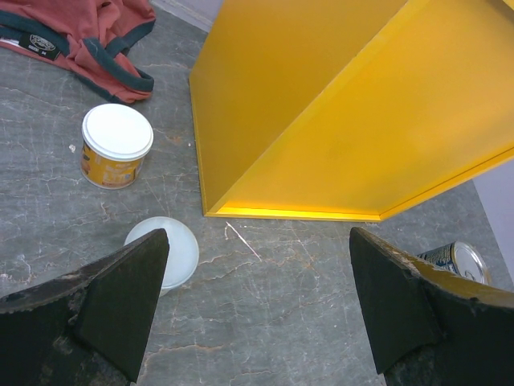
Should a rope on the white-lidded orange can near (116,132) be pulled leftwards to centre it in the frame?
No

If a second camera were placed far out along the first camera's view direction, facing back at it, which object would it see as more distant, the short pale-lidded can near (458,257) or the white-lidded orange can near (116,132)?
The white-lidded orange can

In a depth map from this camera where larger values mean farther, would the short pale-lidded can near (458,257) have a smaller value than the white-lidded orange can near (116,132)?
No

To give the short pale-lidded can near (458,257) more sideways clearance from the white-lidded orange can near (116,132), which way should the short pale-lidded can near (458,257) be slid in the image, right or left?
Right

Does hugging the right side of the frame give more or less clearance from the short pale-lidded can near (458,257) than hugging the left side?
Less

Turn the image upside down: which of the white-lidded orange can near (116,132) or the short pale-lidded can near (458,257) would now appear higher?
The short pale-lidded can

